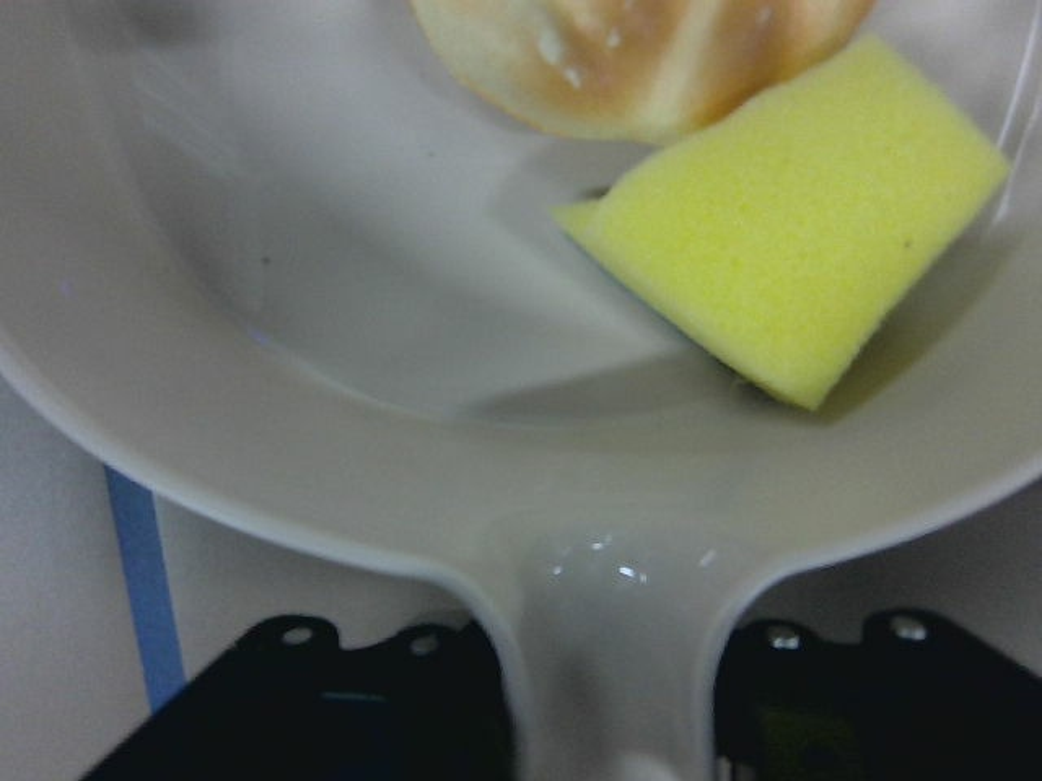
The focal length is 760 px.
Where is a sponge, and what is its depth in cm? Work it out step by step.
Position in the image: (779, 228)
Edge pixels: (674, 323), (896, 54)
Size in the image = √((896 - 674)² + (323 - 54)²) = 349 px
Physical size ≈ 6.5 cm
Distance = focal length · physical size / size in the image = 760 · 6.5 / 349 = 14.2 cm
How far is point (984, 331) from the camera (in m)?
0.152
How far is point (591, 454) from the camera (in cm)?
16.8
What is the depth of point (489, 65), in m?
0.152
